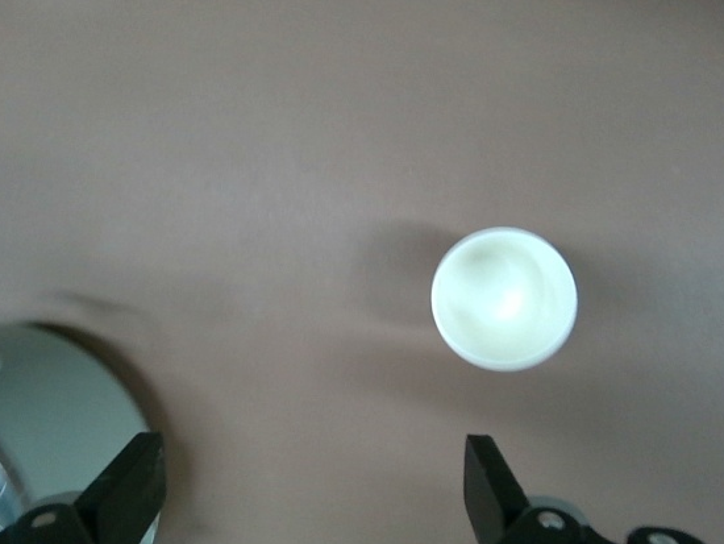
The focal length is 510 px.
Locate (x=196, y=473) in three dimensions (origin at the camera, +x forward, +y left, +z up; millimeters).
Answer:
(395, 130, -158)

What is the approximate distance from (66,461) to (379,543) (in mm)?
226

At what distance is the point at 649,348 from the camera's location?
0.35 m

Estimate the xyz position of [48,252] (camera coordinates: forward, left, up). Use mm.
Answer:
(400, 253, 16)

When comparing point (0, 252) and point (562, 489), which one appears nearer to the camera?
point (562, 489)

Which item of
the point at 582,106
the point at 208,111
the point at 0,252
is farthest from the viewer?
the point at 0,252

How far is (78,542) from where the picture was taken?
9.4 cm

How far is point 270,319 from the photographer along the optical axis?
38.2 cm

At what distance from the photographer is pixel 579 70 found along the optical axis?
0.35 m

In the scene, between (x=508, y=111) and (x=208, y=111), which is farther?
(x=208, y=111)

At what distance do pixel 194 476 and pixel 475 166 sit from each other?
1.042ft

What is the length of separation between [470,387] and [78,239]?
1.062 ft

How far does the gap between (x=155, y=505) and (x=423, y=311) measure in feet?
0.82

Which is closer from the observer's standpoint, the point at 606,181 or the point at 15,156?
the point at 606,181

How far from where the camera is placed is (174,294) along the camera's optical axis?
0.39m

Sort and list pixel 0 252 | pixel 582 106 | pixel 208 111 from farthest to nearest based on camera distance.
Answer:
pixel 0 252 → pixel 208 111 → pixel 582 106

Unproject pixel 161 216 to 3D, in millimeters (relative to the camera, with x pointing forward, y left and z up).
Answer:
(388, 155, 43)

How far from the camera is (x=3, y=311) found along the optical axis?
16.03 inches

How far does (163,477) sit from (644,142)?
351 millimetres

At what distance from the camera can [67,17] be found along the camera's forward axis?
38.9 cm

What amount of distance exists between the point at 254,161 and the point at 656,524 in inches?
15.38

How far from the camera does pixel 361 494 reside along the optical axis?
0.38 meters

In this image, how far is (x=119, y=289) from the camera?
395mm
